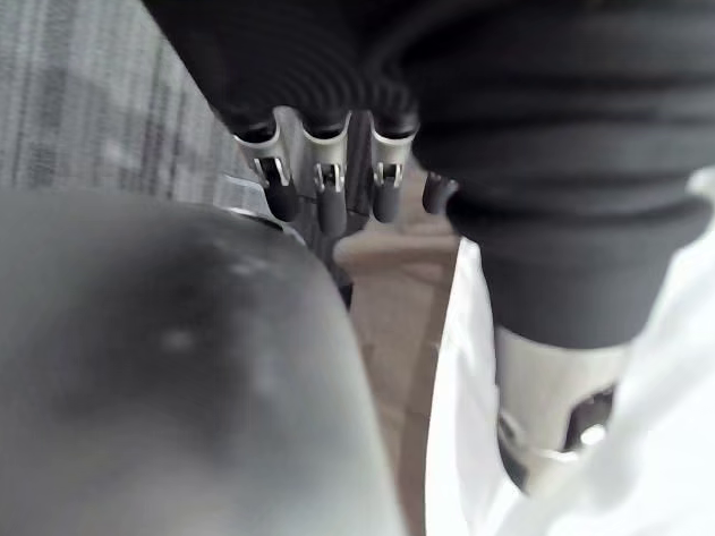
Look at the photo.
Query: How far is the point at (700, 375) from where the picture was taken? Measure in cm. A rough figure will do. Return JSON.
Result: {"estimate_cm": 17}
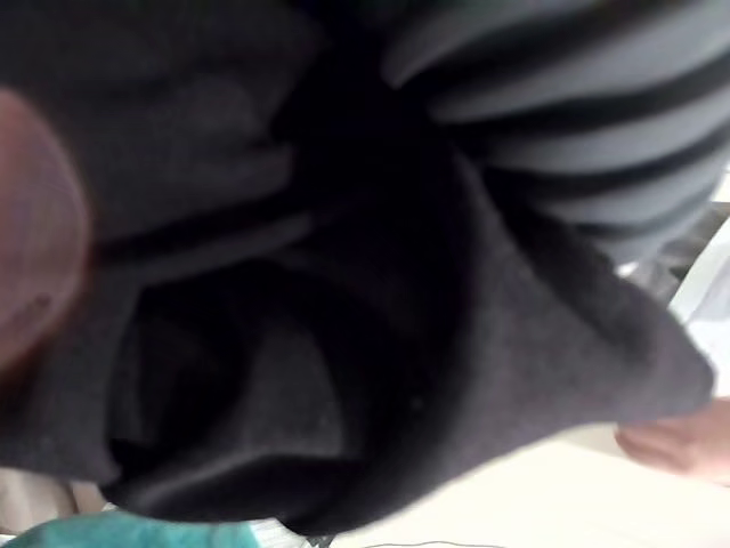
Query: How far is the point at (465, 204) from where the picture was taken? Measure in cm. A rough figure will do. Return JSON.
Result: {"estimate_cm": 5}
